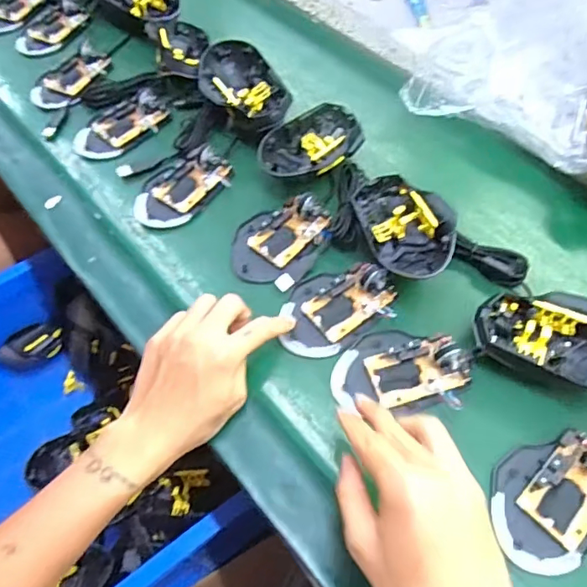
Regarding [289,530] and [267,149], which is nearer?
[289,530]

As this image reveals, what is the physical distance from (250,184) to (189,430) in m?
0.270

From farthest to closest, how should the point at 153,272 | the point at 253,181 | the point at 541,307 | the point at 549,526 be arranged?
the point at 253,181 > the point at 153,272 > the point at 541,307 > the point at 549,526

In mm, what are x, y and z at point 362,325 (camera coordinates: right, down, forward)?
(60, 28, 439)

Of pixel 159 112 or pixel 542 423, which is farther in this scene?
pixel 159 112

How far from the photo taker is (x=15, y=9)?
0.694 meters

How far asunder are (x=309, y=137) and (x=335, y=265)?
15.2 cm

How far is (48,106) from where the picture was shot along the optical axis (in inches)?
23.74

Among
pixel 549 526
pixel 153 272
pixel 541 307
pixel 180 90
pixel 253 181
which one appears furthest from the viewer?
pixel 180 90

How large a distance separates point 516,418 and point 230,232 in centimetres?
30.5

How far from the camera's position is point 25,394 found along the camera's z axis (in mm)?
761

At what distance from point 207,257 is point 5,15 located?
0.499 metres

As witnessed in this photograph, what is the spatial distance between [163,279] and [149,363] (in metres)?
0.111

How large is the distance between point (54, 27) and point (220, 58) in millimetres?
274

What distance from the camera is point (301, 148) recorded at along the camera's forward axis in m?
0.534

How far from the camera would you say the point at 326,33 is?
2.199 feet

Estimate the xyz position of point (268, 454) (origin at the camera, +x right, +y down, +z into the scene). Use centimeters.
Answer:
(-1.9, 12.2, 38.6)

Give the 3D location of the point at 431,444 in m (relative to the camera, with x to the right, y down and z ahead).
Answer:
(0.087, 0.095, 0.320)

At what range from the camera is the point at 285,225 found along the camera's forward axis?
1.614ft

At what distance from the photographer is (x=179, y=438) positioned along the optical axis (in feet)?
1.200

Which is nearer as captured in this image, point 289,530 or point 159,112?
point 289,530

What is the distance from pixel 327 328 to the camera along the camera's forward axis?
43.5cm

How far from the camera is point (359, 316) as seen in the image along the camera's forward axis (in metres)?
0.438
